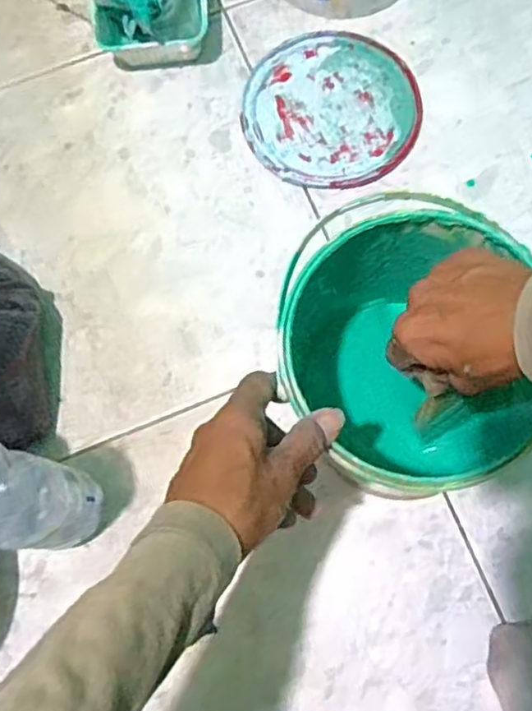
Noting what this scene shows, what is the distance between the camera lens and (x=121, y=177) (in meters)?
0.663

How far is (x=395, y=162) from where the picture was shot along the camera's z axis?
2.085 feet

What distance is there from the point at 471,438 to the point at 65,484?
321 millimetres

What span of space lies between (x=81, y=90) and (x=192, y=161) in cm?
15.2

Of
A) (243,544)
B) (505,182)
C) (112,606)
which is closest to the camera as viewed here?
(112,606)

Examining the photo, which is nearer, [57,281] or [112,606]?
[112,606]

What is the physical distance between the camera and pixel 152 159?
665mm

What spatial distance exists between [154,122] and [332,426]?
431mm

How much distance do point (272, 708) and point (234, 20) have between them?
677mm

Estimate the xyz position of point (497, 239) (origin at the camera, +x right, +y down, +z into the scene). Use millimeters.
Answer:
(153, -76, 412)

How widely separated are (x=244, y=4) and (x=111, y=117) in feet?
0.655

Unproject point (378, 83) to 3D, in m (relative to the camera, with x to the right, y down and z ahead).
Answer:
(0.118, -0.284, 0.664)

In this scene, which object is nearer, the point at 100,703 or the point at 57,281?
the point at 100,703

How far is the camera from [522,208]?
0.611 m

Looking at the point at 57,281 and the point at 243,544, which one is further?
the point at 57,281

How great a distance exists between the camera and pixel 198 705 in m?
0.534

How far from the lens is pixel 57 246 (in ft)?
2.147

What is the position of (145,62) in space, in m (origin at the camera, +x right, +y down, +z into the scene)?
(-0.126, -0.312, 0.701)

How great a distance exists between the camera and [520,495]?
0.541 m

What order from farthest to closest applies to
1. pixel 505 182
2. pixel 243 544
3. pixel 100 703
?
pixel 505 182
pixel 243 544
pixel 100 703

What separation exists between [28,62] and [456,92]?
45.6cm

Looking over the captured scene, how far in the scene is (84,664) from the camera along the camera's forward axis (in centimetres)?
24.4

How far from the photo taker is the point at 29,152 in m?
0.688
